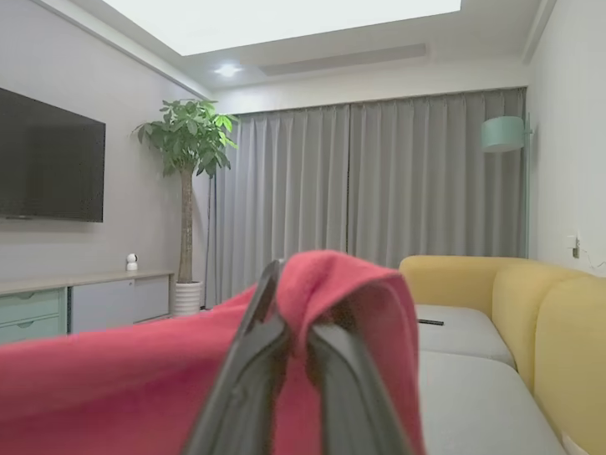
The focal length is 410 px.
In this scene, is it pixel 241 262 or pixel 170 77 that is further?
pixel 241 262

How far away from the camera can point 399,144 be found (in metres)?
3.773

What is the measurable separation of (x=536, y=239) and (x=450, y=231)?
2.360 ft

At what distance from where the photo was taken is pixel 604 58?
170.3cm

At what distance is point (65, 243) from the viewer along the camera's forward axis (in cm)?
272.7

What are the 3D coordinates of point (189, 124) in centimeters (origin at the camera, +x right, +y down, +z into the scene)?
(-92.7, -84.0, 336.4)

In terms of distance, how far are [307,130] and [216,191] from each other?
1.161 metres

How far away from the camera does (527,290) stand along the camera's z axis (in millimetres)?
1640

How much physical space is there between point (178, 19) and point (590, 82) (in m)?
2.789

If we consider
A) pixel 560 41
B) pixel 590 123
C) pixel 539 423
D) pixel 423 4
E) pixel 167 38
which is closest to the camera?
pixel 539 423

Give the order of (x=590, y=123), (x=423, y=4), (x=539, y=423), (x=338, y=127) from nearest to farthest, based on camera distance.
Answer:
(x=539, y=423) → (x=590, y=123) → (x=423, y=4) → (x=338, y=127)

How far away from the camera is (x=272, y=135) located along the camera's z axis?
4.210m

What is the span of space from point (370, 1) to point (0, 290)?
285.8cm

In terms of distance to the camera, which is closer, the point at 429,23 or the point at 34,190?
the point at 34,190

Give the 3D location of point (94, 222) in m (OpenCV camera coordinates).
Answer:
(-1.456, -0.031, 2.838)

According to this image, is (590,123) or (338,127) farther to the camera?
(338,127)

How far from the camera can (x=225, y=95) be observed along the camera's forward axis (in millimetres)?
4363

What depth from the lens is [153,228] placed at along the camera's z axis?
11.631ft

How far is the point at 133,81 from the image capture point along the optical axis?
131.06 inches

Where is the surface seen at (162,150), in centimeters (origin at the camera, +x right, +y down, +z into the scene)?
(-119.2, -65.5, 349.3)

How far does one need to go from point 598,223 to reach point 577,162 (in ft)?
1.451

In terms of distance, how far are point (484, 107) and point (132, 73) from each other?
9.670 feet

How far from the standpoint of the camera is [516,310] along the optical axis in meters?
1.717
